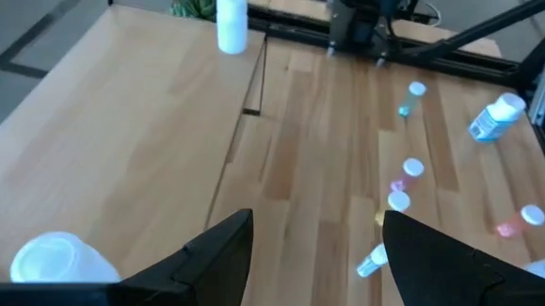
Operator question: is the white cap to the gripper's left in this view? yes
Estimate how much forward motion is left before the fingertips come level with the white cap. about 33 millimetres
